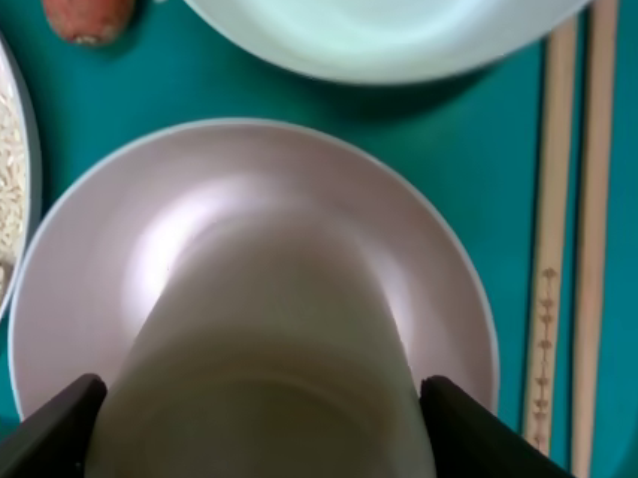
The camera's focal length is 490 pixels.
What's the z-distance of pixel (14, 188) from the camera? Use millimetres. 152 millimetres.
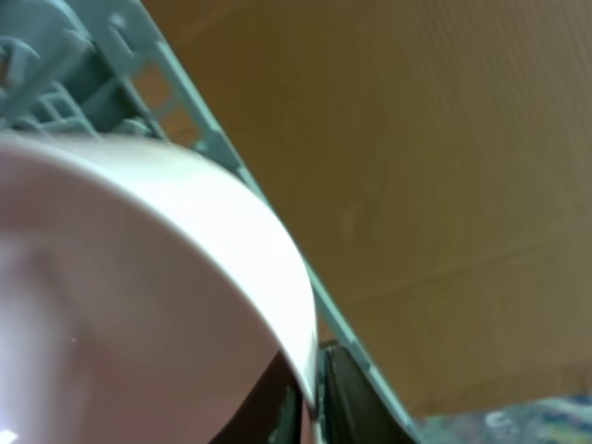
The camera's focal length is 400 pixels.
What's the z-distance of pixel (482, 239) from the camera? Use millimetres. 406 millimetres.
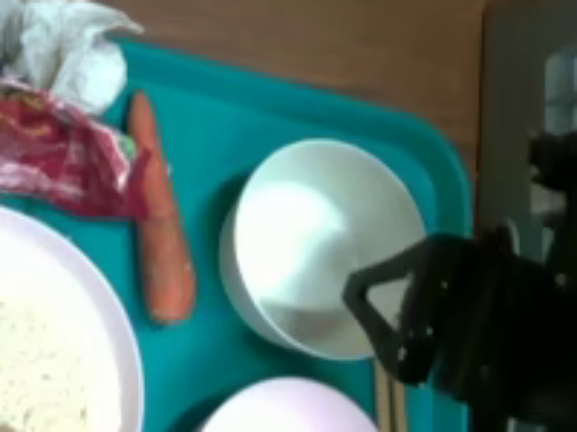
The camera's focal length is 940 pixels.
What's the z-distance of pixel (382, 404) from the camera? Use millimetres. 552 millimetres.
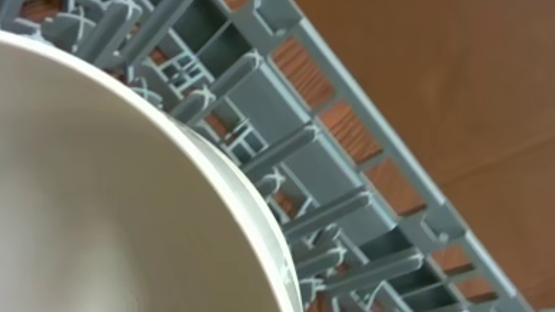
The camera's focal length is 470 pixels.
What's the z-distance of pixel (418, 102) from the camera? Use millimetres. 456 millimetres.
